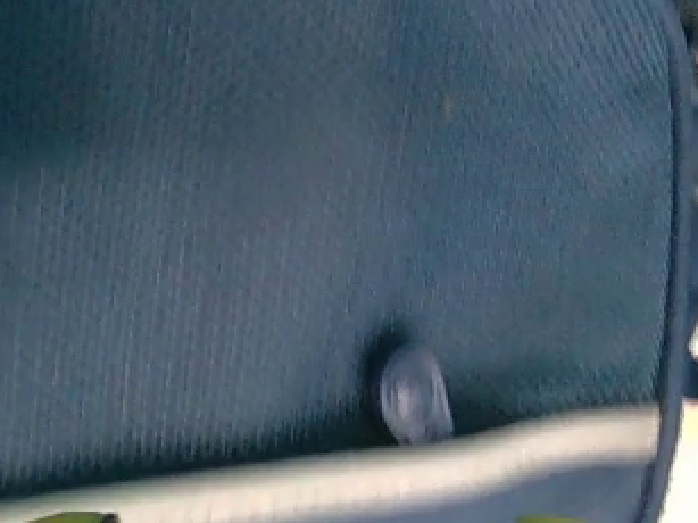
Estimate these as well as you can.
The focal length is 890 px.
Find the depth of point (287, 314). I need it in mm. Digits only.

143

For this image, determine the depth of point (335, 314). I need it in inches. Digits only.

5.8

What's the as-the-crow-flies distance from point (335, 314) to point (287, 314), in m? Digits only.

0.009

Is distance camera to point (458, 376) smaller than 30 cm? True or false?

True

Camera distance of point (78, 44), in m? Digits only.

0.112

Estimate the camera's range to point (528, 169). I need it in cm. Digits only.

16.6

